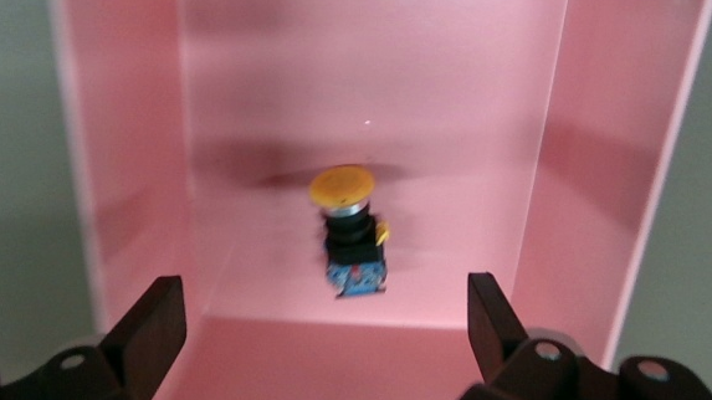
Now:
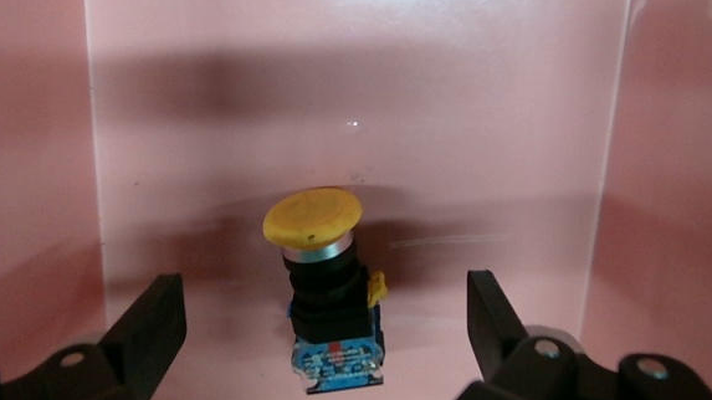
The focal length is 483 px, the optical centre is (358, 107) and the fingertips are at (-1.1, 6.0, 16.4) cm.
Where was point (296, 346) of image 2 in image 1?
[329, 267]
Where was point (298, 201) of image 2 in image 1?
[331, 176]
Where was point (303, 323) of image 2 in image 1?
[335, 253]
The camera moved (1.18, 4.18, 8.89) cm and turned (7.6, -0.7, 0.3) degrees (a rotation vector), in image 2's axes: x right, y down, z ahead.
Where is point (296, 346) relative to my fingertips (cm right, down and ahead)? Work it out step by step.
Match in image 1: (329, 267)
Lens distortion: small
Corrected for the turn = (329, 267) rotated by (-7.6, 0.7, -0.3) degrees = (335, 342)
Parallax in x = 335 − 296 = 39 px
Pixels from centre = 335 − 358 = -23 px
Depth = (focal length × move right − pixels from centre × move ahead) / parallax = (483 × 1.18 − (-23) × 8.89) / 39 = (569.94 − (-204.47)) / 39 = 774.41 / 39 = 19.9 cm
Right of the camera = (x − centre x) × depth / focal length = (296 − 358) × 19.9 / 483 = -2.6 cm
Down from the camera = (y − centre y) × depth / focal length = (346 − 107) × 19.9 / 483 = 9.8 cm
Offset = (right, down, depth) − fingertips = (-2.6, 9.8, 19.9) − (-1.1, 6.0, 16.4) = (-1.5, 3.8, 3.5) cm
Between the fingers? no
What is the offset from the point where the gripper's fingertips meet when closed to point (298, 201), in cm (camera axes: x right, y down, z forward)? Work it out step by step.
Match in image 1: (331, 176)
Lens distortion: small
Corrected for the turn = (331, 176) rotated by (-7.6, 0.7, -0.3) degrees = (337, 243)
Parallax in y = 243 − 201 = 42 px
Pixels from centre = 243 − 107 = 136 px
Depth = (focal length × move down − pixels from centre × move ahead) / parallax = (483 × 4.18 − 136 × 8.89) / 42 = (2018.94 − 1209.04) / 42 = 809.9 / 42 = 19.3 cm
Right of the camera = (x − centre x) × depth / focal length = (298 − 358) × 19.3 / 483 = -2.4 cm
Down from the camera = (y − centre y) × depth / focal length = (201 − 107) × 19.3 / 483 = 3.8 cm
Offset = (right, down, depth) − fingertips = (-2.4, 3.8, 19.3) − (-1.1, 6.0, 16.4) = (-1.3, -2.2, 2.9) cm
Between the fingers? no
